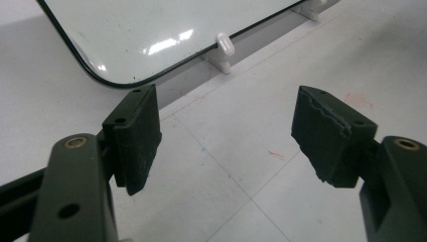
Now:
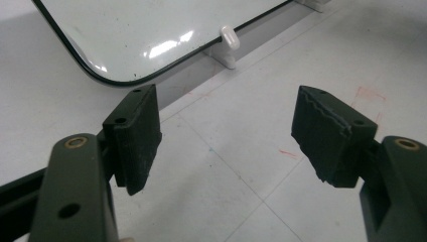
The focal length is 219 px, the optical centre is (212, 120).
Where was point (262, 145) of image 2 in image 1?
[252, 146]
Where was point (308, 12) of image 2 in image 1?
[303, 21]
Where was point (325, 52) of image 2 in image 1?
[317, 60]
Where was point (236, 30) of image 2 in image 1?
[231, 37]
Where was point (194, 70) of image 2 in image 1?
[191, 73]
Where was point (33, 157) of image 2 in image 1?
[36, 153]
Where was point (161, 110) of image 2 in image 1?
[159, 111]
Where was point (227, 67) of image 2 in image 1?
[222, 71]
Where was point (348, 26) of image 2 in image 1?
[341, 35]
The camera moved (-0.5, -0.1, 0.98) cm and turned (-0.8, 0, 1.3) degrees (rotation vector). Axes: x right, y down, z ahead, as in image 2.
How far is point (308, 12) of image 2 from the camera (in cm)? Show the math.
In image 1: (303, 21)
Lens distortion: small
Corrected for the turn = (303, 21) rotated by (0.8, 0, -1.3) degrees = (301, 15)
Shift in x = 301 − 308 = -7 px, too small to triangulate
Depth ≈ 28.3 cm
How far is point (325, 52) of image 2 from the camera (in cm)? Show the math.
In image 1: (317, 60)
Lens distortion: small
Corrected for the turn = (317, 60) rotated by (0.8, 0, -1.3) degrees = (316, 54)
Shift in x = 316 − 325 = -9 px, too small to triangulate
Depth ≈ 23.7 cm
